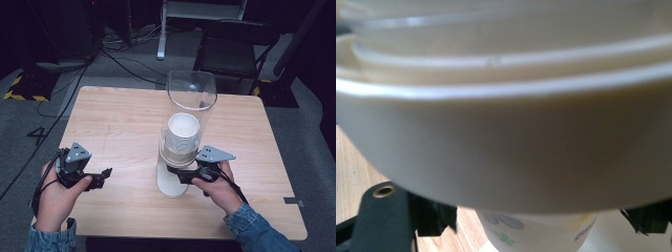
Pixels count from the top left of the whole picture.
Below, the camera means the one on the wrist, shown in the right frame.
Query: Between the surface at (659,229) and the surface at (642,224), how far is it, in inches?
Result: Approximately 0.2 in.
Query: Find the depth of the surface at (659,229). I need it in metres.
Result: Around 0.077 m.
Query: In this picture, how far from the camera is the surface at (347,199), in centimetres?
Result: Approximately 26.0 cm.
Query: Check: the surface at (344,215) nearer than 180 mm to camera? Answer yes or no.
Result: No
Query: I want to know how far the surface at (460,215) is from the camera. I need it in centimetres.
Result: Close to 22.3 cm.
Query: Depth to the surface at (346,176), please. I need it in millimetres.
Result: About 291 mm.
